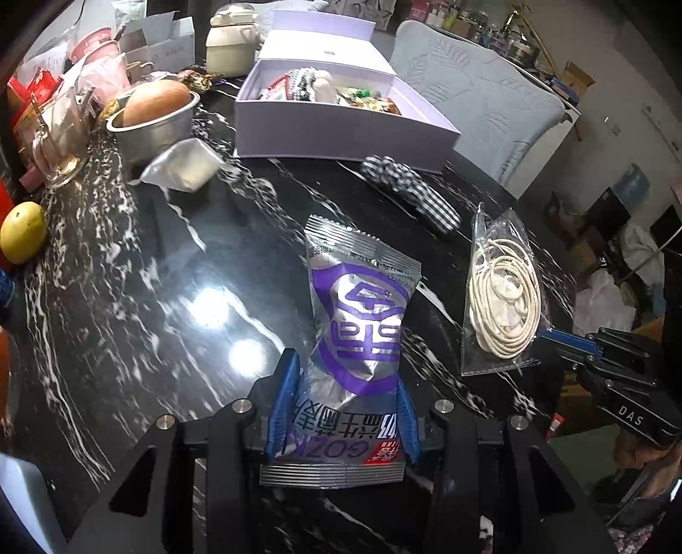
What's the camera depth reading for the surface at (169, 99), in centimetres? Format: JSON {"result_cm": 14.5}
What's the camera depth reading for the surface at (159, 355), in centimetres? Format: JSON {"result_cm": 11.5}
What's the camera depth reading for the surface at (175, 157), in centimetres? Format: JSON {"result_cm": 13.0}
